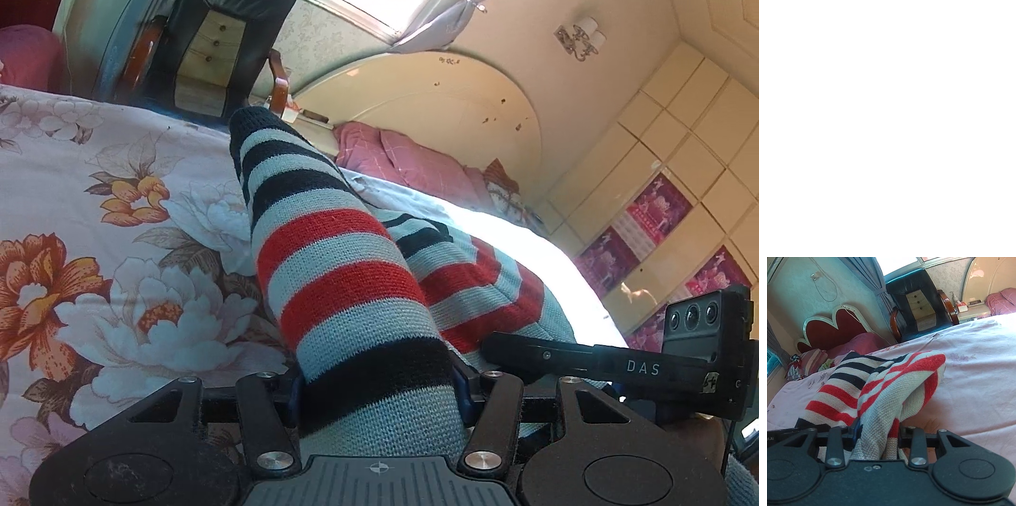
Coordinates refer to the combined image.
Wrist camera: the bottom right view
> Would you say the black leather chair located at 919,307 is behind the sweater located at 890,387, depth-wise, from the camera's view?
Yep
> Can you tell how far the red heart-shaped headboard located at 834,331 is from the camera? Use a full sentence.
Seen from the camera, the red heart-shaped headboard located at 834,331 lies at a depth of 176.1 centimetres.
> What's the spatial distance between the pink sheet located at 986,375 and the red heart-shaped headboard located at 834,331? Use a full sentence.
The real-world distance between the pink sheet located at 986,375 and the red heart-shaped headboard located at 834,331 is approximately 192.8 centimetres.
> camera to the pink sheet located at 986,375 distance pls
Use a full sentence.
Measured from the camera, the pink sheet located at 986,375 is 20.5 centimetres away.
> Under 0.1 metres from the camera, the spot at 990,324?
Nope
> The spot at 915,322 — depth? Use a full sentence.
The z-distance from the camera to the spot at 915,322 is 131.7 centimetres.
